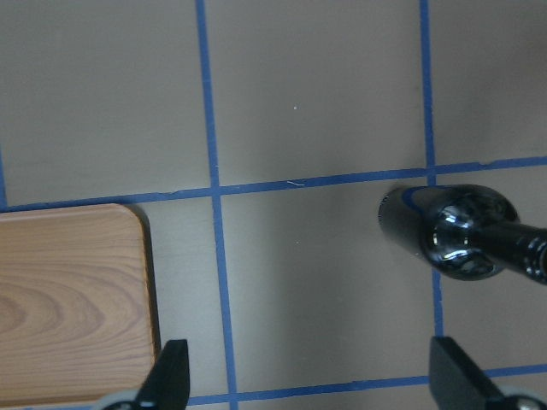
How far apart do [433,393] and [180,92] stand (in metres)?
0.395

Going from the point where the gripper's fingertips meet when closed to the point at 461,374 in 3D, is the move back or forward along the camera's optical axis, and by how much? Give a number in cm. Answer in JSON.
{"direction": "back", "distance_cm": 3.9}

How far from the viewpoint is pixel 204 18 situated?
43.9cm

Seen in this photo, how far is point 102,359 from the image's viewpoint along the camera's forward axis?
46.3cm

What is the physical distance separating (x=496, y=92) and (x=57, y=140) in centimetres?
49.7

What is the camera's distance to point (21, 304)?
0.460m

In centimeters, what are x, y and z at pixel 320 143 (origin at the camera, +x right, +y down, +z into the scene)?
(5.0, -7.2, 44.8)

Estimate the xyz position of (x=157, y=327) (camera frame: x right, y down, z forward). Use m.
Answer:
(-0.137, 0.141, 0.461)

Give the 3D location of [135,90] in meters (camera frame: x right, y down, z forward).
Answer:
(-0.158, -0.130, 0.445)

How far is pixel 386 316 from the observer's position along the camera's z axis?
0.460 metres

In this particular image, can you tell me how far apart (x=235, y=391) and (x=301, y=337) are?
0.101m

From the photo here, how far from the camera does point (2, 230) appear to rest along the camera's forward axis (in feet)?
1.492

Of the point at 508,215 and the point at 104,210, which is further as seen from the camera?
the point at 104,210

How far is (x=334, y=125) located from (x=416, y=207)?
15.5 centimetres

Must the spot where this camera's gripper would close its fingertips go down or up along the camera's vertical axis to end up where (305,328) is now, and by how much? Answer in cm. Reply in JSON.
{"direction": "down", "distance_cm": 8.5}

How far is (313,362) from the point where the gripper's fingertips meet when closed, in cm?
33.0

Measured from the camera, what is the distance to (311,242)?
455 mm

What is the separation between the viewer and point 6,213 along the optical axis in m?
0.454

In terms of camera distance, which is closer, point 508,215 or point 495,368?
point 508,215

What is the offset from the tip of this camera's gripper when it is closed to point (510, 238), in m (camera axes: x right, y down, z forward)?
(0.124, -0.039, 0.070)

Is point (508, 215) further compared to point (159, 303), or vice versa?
point (159, 303)

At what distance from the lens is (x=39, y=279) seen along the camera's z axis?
458 millimetres

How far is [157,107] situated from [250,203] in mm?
151

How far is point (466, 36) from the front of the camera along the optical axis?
1.437ft

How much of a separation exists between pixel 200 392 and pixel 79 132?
1.088ft
